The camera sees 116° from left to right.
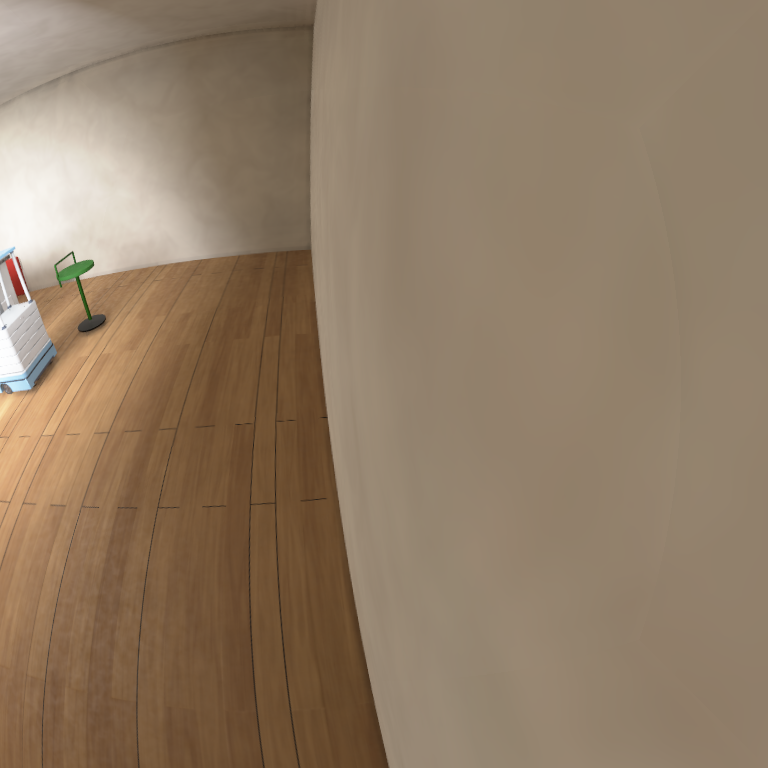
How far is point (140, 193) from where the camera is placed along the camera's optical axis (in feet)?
12.041

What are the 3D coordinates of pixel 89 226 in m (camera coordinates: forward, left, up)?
(3.688, 3.960, 2.118)

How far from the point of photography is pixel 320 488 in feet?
6.136

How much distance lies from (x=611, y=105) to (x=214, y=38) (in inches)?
200.97

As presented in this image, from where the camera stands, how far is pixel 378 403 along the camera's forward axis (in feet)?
1.345

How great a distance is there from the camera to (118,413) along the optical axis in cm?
215.7

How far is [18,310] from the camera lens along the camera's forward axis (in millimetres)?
2090

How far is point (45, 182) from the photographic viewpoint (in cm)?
307.8

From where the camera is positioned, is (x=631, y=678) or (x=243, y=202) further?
(x=243, y=202)

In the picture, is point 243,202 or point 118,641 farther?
point 243,202

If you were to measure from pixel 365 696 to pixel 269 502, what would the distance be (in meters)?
1.036

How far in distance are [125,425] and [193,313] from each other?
1.519m

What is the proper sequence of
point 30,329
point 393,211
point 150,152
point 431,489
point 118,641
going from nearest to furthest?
point 431,489 → point 393,211 → point 118,641 → point 30,329 → point 150,152

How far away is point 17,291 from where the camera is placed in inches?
146.80

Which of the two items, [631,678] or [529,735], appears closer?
[631,678]

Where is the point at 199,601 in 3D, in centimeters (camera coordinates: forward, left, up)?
(131.7, 80.0, -94.3)

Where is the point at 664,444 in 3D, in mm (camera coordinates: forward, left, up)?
(63, -58, -13)

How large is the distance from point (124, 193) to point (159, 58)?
178.9 centimetres

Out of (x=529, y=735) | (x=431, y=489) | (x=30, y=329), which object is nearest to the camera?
(x=529, y=735)

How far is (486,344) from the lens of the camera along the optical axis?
0.478 ft

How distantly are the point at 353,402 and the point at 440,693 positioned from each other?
50.2cm

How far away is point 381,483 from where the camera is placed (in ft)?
1.426

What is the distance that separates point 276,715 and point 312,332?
2.658m
